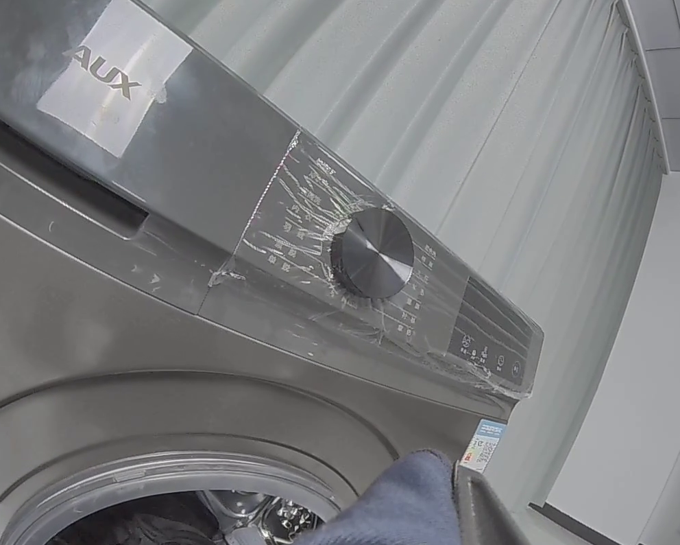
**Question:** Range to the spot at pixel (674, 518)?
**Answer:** 132 centimeters

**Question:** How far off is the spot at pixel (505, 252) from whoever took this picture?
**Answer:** 116 centimeters

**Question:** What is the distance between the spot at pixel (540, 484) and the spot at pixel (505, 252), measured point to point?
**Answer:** 172 centimeters

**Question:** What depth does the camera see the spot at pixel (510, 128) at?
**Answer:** 108 centimeters

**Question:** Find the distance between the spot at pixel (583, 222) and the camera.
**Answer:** 145 centimeters

